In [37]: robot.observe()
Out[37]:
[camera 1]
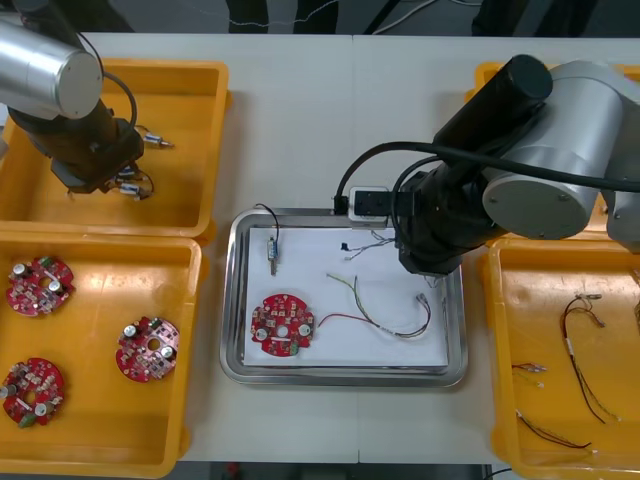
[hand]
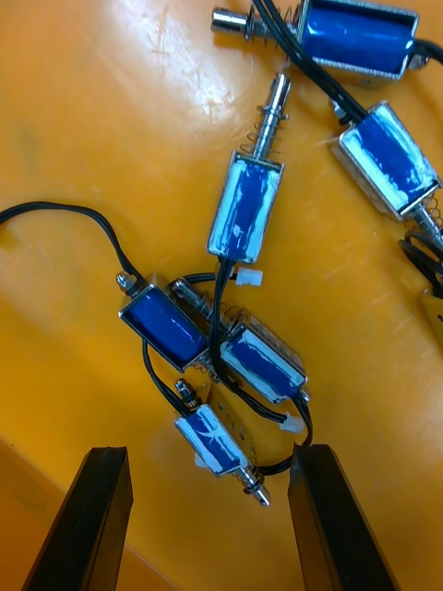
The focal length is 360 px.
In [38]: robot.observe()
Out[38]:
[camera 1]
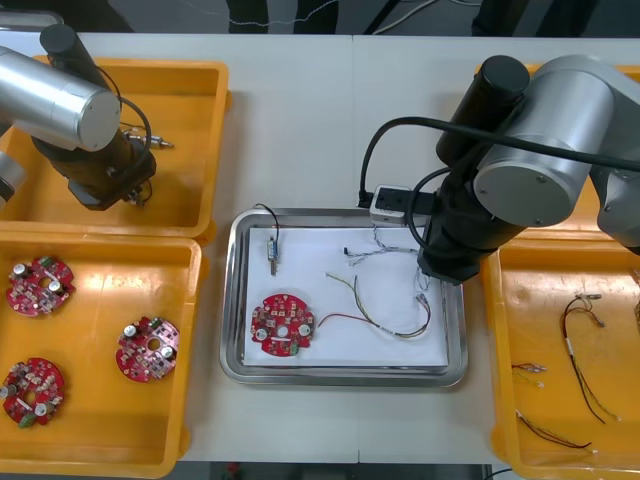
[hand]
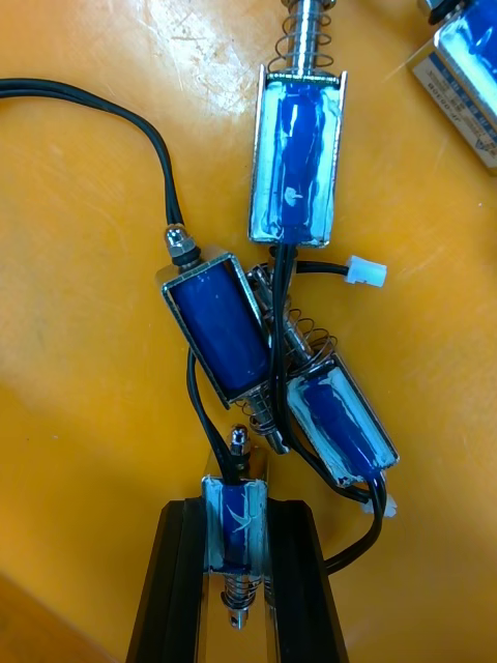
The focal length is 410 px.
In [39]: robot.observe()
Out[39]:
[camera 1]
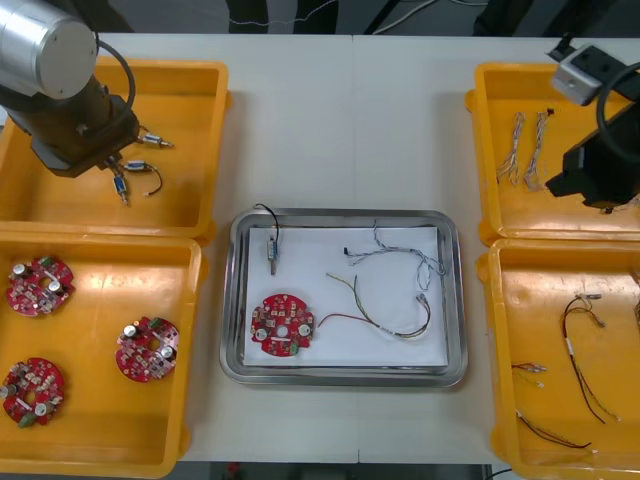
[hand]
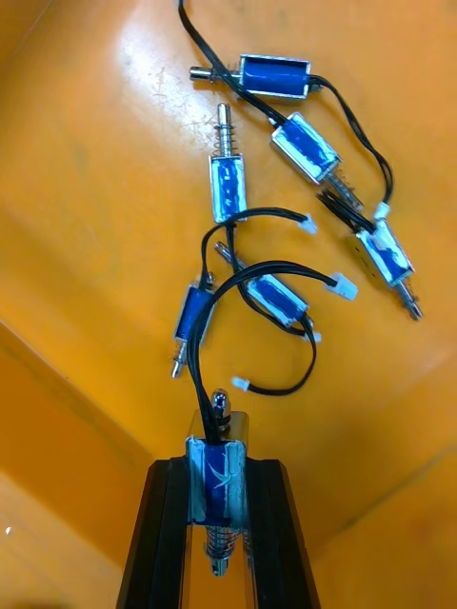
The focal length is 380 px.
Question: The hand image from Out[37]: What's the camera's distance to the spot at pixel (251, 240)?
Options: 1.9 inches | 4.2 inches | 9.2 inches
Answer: 4.2 inches

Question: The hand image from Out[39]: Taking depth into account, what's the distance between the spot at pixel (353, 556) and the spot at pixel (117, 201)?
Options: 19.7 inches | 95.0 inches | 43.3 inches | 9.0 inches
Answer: 9.0 inches

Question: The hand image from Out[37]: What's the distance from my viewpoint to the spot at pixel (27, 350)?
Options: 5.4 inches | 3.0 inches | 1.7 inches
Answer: 5.4 inches

